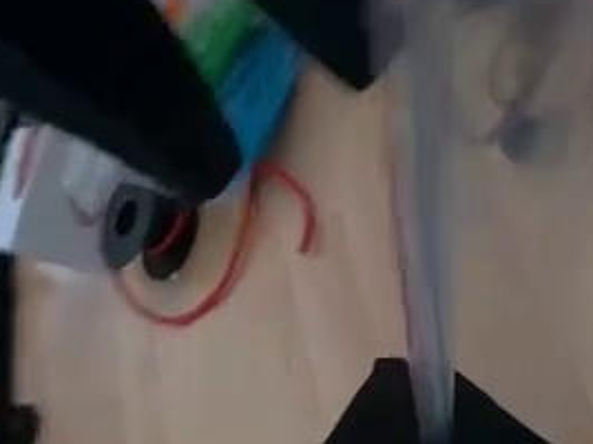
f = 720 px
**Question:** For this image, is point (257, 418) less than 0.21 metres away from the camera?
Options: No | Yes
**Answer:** No

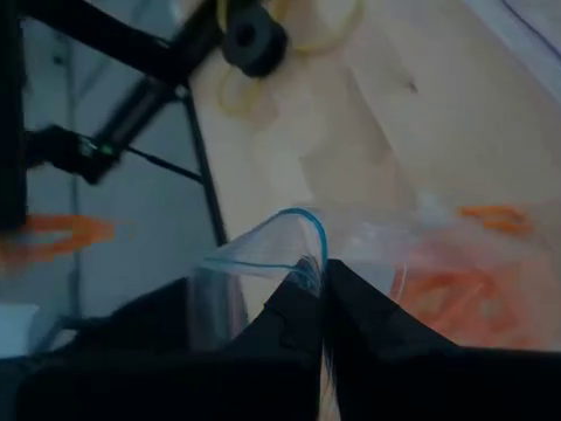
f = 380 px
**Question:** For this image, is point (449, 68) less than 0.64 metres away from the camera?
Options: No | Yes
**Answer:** Yes

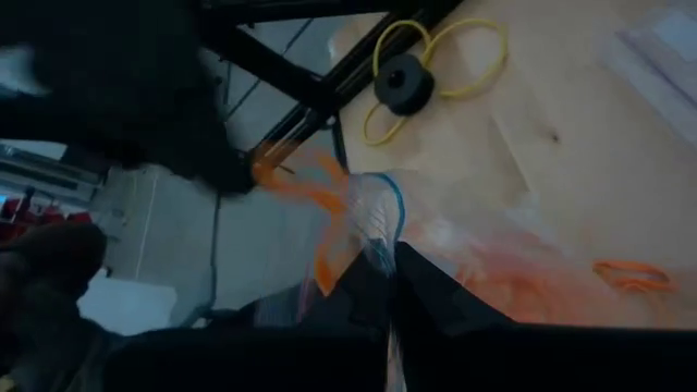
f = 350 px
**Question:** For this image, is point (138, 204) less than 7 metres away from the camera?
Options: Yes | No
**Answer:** Yes

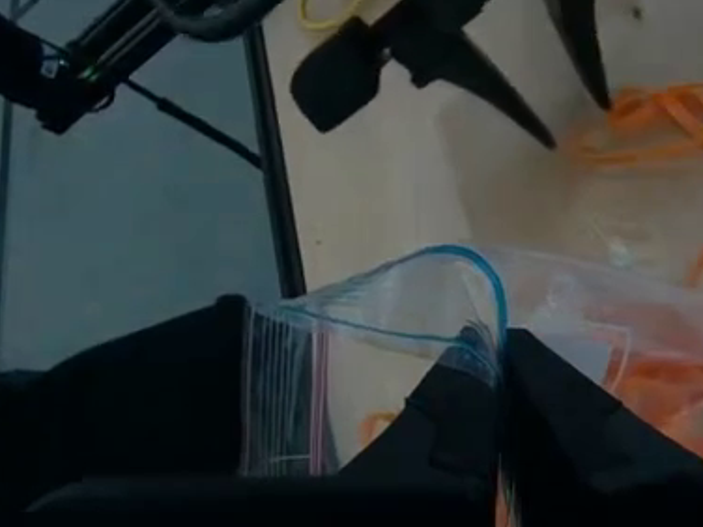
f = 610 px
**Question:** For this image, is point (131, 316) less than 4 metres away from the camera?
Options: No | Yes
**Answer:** Yes

